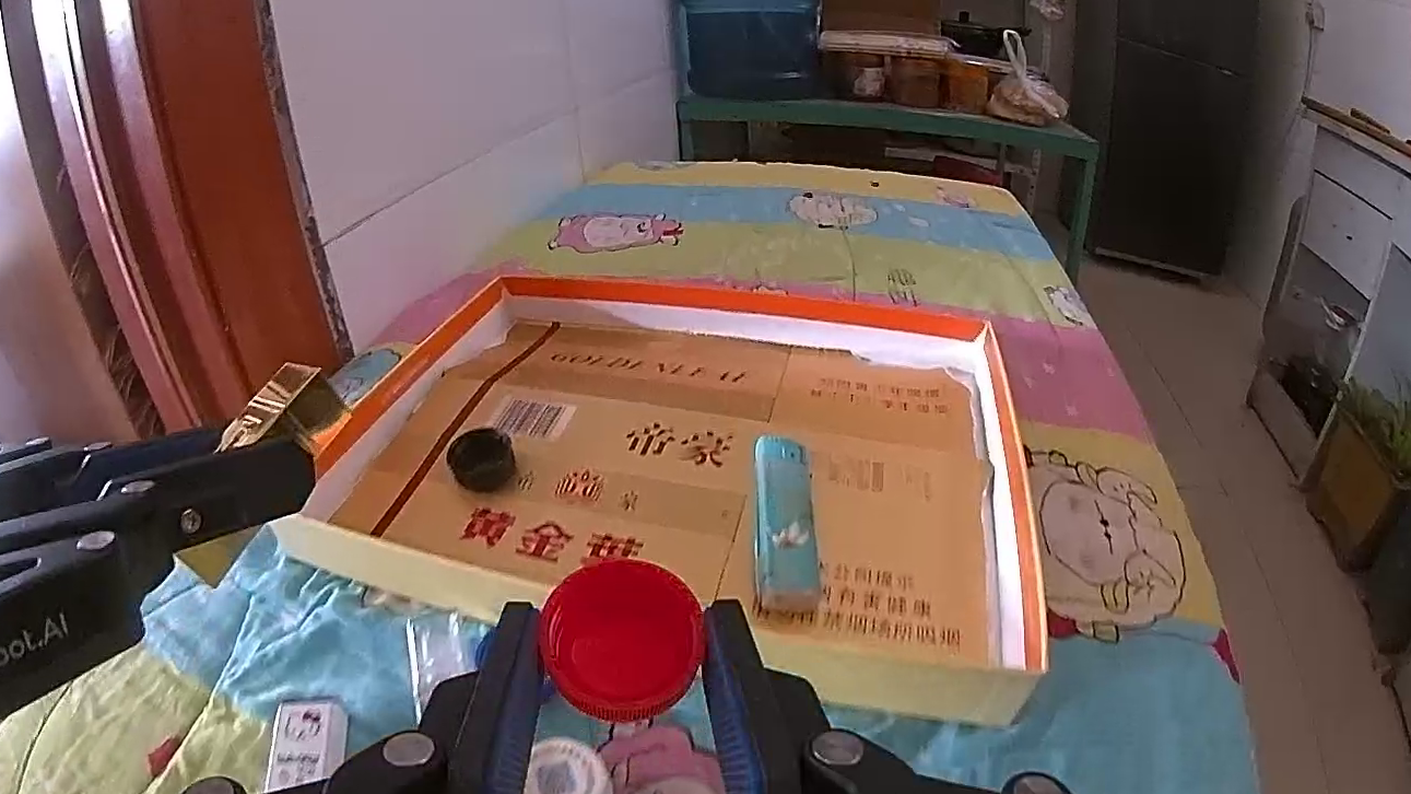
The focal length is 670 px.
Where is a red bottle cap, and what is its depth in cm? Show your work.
Location: (623, 641)
Edges: (554, 689), (690, 590)
Apparent size = sqrt((690 - 554)^2 + (689 - 590)^2) = 168 px
True size ≈ 3.1 cm
Distance from the camera = focal length * true size / apparent size = 670 * 3.1 / 168 = 12.4 cm
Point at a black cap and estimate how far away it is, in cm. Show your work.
Location: (481, 460)
Edges: (449, 471), (514, 453)
Apparent size = sqrt((514 - 449)^2 + (471 - 453)^2) = 67 px
True size ≈ 3.1 cm
Distance from the camera = focal length * true size / apparent size = 670 * 3.1 / 67 = 31.0 cm
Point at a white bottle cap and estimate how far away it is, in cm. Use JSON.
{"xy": [565, 789], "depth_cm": 17.5}
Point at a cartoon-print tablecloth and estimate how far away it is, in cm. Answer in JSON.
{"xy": [907, 231], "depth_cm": 53.7}
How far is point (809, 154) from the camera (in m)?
1.824
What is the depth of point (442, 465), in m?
0.311
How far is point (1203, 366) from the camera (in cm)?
125.0
